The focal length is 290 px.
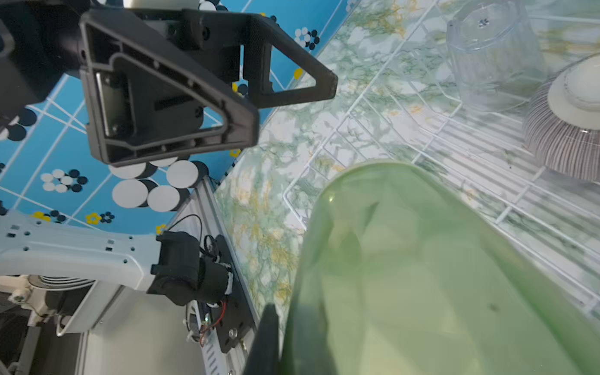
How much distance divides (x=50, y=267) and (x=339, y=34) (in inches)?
25.05

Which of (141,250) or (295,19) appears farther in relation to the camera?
(295,19)

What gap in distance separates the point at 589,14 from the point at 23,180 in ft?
3.139

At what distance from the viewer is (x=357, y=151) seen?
464 millimetres

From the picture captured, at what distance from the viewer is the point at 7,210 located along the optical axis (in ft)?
1.150

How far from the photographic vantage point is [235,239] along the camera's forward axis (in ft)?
1.896

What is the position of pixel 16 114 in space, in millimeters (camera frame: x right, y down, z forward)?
(-206, -50, 193)

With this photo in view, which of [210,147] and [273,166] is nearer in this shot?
[210,147]

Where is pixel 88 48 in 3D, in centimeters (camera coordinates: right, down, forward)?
(-8.8, -5.4, 10.9)

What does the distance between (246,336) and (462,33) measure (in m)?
0.330

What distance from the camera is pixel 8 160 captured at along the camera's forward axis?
543 mm

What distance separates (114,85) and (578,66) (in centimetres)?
33.6

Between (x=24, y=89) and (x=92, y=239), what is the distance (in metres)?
0.266

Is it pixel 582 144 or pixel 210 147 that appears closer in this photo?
pixel 210 147

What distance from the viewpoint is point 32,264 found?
0.349 m

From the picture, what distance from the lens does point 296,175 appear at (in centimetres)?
53.4

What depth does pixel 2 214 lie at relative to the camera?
1.135 ft

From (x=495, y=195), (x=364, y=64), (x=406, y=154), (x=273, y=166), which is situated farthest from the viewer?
(x=273, y=166)

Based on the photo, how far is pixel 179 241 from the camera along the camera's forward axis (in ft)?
1.521

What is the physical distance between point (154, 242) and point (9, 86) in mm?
301

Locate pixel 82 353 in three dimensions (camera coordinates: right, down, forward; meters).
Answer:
(-0.602, 0.425, 0.813)

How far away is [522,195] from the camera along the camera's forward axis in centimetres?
30.8

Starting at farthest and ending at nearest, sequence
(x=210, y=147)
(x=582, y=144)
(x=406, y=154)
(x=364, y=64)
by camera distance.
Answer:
(x=364, y=64) > (x=406, y=154) > (x=582, y=144) > (x=210, y=147)
